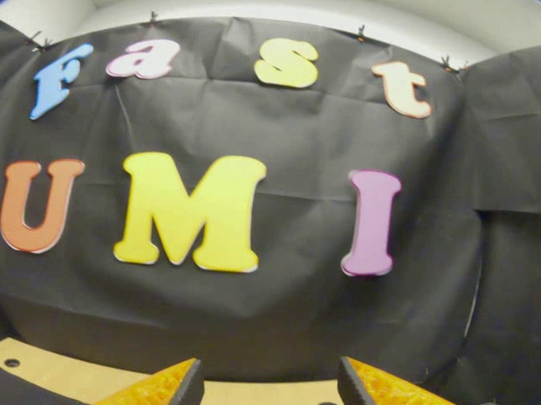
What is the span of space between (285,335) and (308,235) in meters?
0.266

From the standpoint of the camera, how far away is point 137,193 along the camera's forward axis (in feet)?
1.875

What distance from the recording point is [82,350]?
0.470 m

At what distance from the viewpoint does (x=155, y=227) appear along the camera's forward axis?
1.846ft

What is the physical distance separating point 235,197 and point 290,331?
369 mm

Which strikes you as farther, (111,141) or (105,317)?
(111,141)

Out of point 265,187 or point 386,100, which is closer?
point 265,187

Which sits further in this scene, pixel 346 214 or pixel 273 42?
pixel 273 42

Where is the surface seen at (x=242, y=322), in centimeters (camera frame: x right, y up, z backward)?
(-6.3, -29.4, -54.7)

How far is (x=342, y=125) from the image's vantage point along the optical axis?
699mm

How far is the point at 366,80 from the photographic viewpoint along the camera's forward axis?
76.3cm

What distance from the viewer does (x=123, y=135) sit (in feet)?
1.949

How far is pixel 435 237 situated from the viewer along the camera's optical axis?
693mm

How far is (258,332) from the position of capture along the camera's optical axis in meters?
0.552

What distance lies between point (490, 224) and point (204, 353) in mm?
979

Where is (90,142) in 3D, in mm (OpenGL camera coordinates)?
(-442, 194, -573)

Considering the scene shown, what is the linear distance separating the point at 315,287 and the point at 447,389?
2.371 feet

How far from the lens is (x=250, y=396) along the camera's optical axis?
1.622 ft

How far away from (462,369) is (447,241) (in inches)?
20.30

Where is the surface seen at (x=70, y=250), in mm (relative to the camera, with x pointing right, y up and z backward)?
(-469, -102, -518)

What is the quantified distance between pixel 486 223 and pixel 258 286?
0.797m
